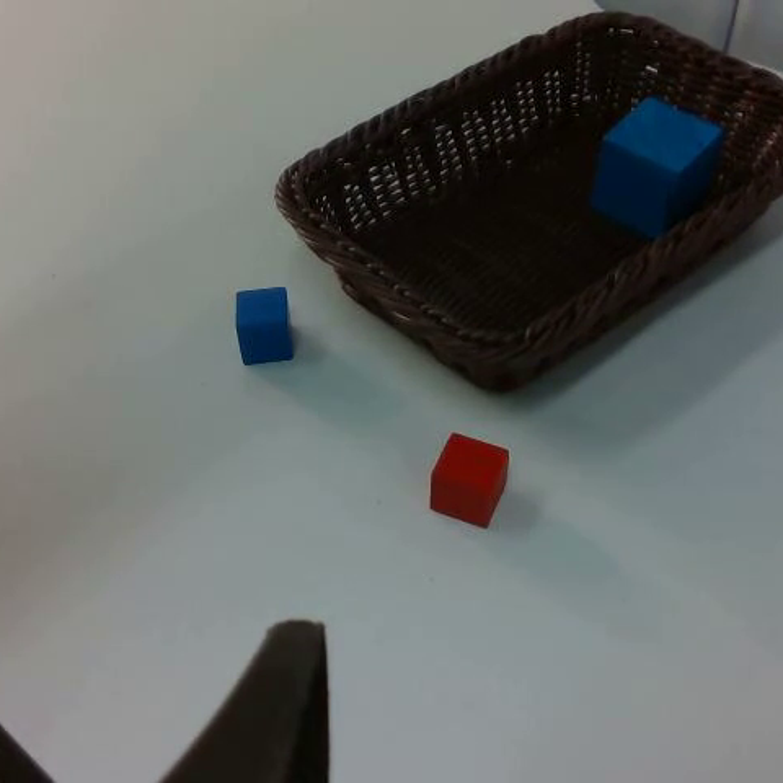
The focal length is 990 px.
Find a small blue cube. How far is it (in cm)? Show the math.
Location: (263, 325)
Opposite edges: (258, 290), (268, 362)
Size in pixels = √((268 - 258)² + (362 - 290)²) = 73 px
Actual size ≈ 4.0 cm
Distance from the camera = focal length × actual size / size in pixels = 990 × 4.0 / 73 = 54.2 cm
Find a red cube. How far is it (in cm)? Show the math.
Location: (470, 478)
Opposite edges: (455, 519), (481, 440)
Size in pixels = √((481 - 455)² + (519 - 440)²) = 83 px
Actual size ≈ 4.0 cm
Distance from the camera = focal length × actual size / size in pixels = 990 × 4.0 / 83 = 47.7 cm
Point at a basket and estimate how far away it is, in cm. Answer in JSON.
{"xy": [389, 278], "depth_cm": 49.6}
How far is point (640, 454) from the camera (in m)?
0.499
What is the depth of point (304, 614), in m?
0.444
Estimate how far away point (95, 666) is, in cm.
43.0
